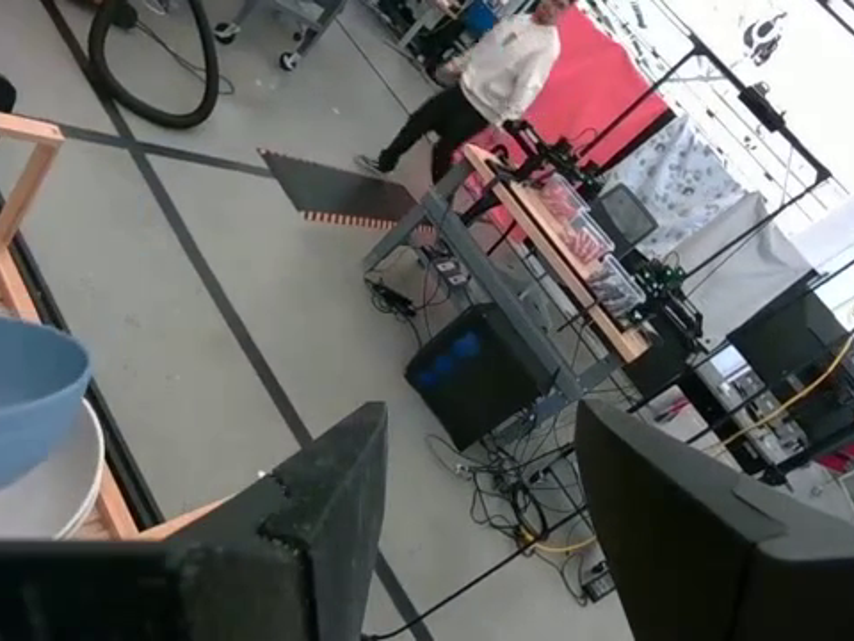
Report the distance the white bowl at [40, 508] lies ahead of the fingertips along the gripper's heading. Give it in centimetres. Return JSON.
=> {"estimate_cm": 21.2}
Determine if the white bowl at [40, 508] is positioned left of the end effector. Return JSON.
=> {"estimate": true}
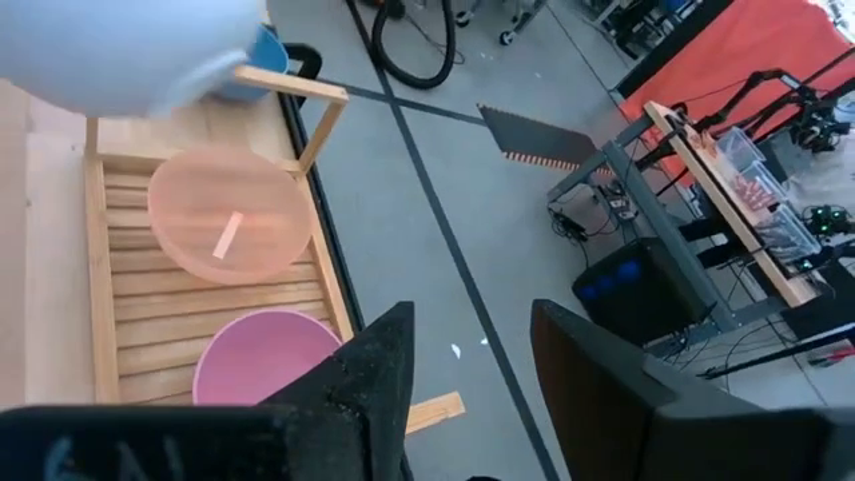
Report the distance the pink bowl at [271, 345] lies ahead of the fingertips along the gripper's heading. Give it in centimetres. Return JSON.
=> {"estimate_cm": 28.1}
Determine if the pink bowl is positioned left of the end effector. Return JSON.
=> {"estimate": true}
